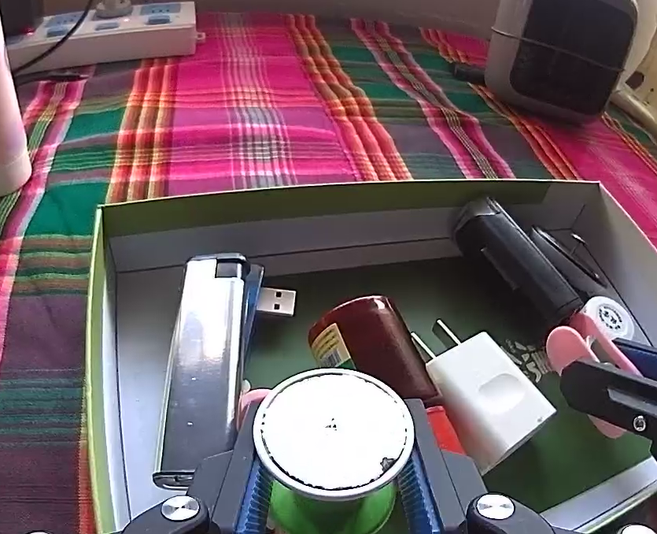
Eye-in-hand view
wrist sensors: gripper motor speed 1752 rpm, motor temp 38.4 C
[request] From where this photo was taken, how far away is the silver flat case at (202, 361) in m? Reply in plain English.
[reply] Somewhere near 0.13 m.
[request] I want the depth gap: how far behind the silver lid at (328, 448) is the power strip at (96, 35) in m? Reply in plain English.
[reply] by 0.21 m
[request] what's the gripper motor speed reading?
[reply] The gripper motor speed is 1752 rpm.
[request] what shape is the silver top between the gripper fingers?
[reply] Round, like a flat disc.
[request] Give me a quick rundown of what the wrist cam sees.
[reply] A shallow green-edged box sits on a bright plaid cloth, holding small items such as a white plug adapter, a dark red bottle-like object and a shiny silver case. The gripper is at the bottom, around something with a round silver top. Behind the box there's a white power strip on the left and a white and black device on the right.
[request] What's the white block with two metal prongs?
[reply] It's a plug-in power adapter, likely a USB charger.
